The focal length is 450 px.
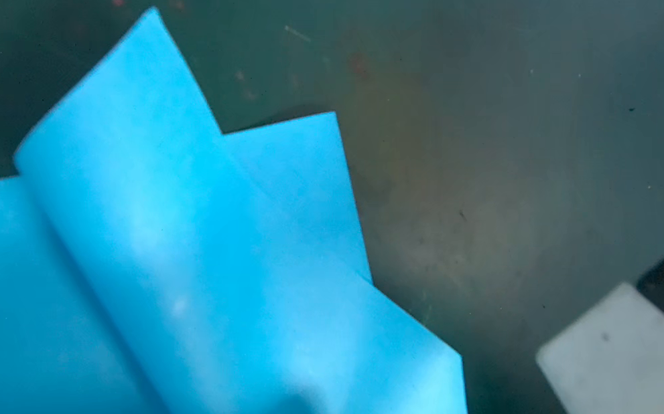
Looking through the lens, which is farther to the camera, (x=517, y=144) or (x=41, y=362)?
(x=517, y=144)

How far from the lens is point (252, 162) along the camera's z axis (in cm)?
9.0

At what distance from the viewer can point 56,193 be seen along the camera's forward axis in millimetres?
71

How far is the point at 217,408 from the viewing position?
0.282 ft

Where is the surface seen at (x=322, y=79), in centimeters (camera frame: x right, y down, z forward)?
(-0.2, -2.7, 10.0)

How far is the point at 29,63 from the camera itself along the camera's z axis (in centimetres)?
7.0

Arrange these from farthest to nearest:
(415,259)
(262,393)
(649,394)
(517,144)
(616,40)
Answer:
(616,40)
(517,144)
(415,259)
(262,393)
(649,394)

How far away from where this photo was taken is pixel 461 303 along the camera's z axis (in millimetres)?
128

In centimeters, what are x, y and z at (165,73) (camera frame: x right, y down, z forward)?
(-2.9, -2.2, 7.6)

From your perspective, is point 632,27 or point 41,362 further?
point 632,27

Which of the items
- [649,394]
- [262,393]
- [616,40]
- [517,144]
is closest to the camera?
[649,394]

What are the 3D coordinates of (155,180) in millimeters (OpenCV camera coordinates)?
(-30, -4, 77)

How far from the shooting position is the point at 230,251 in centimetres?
8.5

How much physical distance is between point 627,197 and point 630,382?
0.470 feet

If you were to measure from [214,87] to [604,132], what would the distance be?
0.158m

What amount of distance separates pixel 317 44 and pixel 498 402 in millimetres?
110

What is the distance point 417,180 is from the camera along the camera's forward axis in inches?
4.64

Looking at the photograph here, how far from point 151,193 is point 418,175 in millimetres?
68

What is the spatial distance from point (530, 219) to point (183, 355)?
0.372ft

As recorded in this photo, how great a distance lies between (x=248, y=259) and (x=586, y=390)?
0.198 ft

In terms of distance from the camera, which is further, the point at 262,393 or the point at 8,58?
the point at 262,393

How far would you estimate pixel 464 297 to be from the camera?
129 millimetres

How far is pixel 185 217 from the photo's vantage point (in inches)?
3.16
